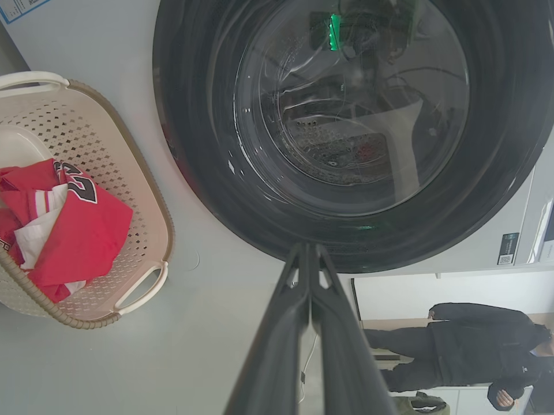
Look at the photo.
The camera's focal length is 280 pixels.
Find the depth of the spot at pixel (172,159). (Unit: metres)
The spot at pixel (172,159) has a depth from the camera of 0.450 m.
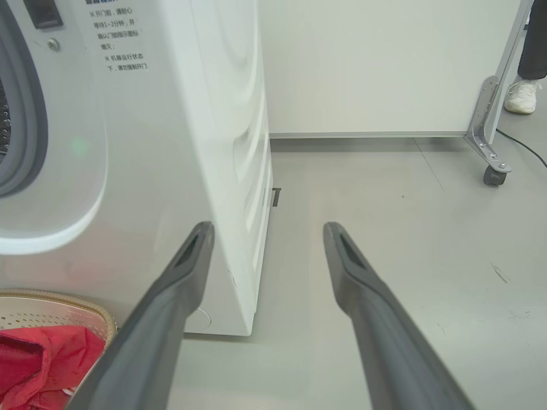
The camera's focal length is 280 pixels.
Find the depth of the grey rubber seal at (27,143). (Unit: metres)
The grey rubber seal at (27,143) has a depth from the camera of 0.253 m.
